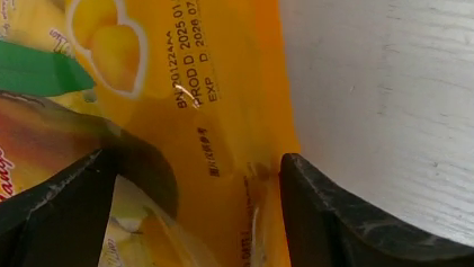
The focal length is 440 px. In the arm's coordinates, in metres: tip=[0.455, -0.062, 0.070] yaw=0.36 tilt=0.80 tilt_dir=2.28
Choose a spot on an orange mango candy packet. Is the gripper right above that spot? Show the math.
Orange mango candy packet: at (141, 52)
Going straight down, the gripper lands at: (195, 162)
Gap right in the picture ≈ -0.007 m
Gap up in the picture ≈ 0.037 m
Picture right, in the arm's axes = (cos(yaw), sin(yaw)) = (cos(0.36), sin(0.36)) = (0.936, 0.352)
Picture up, in the arm's axes = (-sin(yaw), cos(yaw)) = (-0.352, 0.936)
Move = gap right · picture right + gap up · picture up = -0.007 · (0.936, 0.352) + 0.037 · (-0.352, 0.936) = (-0.020, 0.032) m
Goal = tip + move = (0.455, -0.062) + (-0.020, 0.032) = (0.435, -0.030) m
Distance to move = √((-0.020)² + 0.032²) = 0.038 m
Lined up (within 0.02 m)? 0.038 ≥ 0.02, so no
